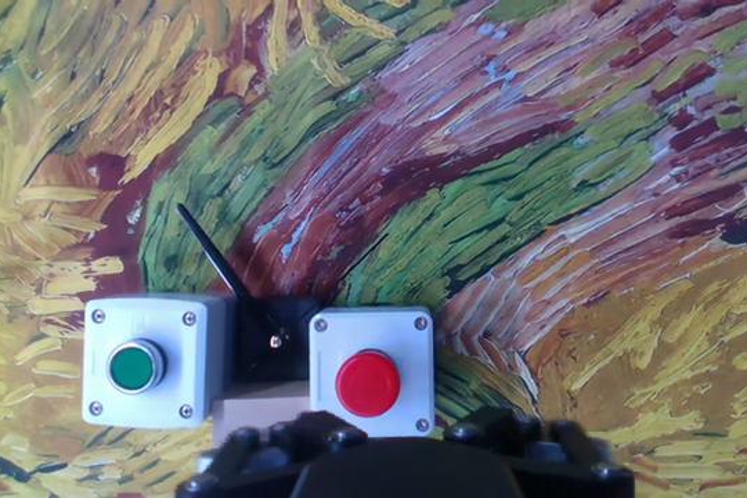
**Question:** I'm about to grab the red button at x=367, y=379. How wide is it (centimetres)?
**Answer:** It measures about 3.3 cm.

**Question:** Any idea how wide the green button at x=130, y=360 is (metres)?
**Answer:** Approximately 0.022 m.

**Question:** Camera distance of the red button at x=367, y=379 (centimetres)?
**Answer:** I'd say 32.9 cm.

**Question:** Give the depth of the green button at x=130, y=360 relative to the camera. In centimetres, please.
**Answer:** The camera is 34.5 cm from the green button at x=130, y=360.

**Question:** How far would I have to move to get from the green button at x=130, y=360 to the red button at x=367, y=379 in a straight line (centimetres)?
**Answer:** Close to 13.2 cm.

